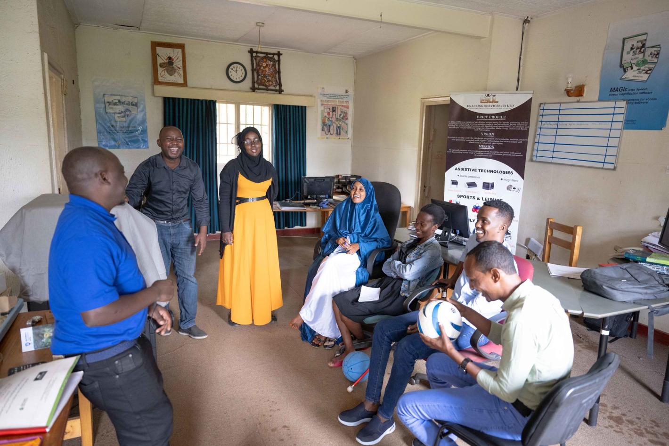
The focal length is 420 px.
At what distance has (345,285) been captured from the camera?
305 cm

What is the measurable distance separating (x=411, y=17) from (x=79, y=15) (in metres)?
3.69

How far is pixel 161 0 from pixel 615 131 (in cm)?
430

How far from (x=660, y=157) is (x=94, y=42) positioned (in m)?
6.06

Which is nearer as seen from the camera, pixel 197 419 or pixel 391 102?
pixel 197 419

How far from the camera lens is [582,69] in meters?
3.74

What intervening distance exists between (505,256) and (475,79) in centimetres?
350

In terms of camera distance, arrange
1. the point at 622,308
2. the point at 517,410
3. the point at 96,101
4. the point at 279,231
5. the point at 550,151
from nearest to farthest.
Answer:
the point at 517,410
the point at 622,308
the point at 550,151
the point at 96,101
the point at 279,231

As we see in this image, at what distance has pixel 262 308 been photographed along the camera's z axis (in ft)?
11.4

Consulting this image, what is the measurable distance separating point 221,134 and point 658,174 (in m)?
5.13

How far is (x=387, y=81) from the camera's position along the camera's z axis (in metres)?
5.90

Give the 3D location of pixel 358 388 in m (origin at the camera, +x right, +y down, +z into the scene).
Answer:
(0.15, 1.06, 2.68)

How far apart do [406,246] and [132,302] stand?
6.45 feet

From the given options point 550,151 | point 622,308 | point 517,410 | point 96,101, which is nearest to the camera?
point 517,410

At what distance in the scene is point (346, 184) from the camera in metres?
6.13

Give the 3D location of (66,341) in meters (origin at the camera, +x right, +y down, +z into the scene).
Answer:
(-0.84, 0.37, 1.31)

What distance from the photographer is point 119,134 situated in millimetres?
5469

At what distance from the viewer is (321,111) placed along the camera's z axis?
6633mm

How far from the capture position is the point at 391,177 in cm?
591

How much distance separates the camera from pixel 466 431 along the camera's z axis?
1.60 metres

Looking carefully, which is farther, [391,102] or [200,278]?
[391,102]

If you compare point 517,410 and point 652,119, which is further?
point 652,119

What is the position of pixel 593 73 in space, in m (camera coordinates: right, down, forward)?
(2.26, -1.30, 3.65)
